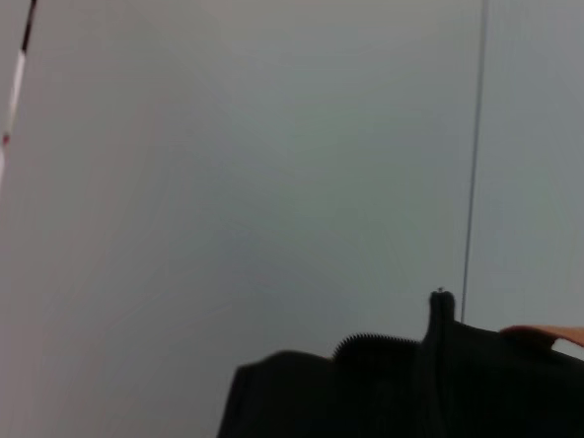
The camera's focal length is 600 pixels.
> I'd like the distance from the camera to the spot at (194, 327). Roughly is fine.
49 centimetres.
> I'd like the distance from the camera to the spot at (348, 265). Roughly is fine.
56 centimetres.
> I'd like the distance from the camera to the spot at (441, 200). Roughly is fine.
61 centimetres.
> I'd like the distance from the camera to the spot at (541, 195). Roughly is fine.
68 centimetres.
> I'd like the distance from the camera to the spot at (522, 229). Roughly is fine.
67 centimetres.
> I'd like the distance from the camera to the spot at (122, 235). Roughly is fine.
48 centimetres.
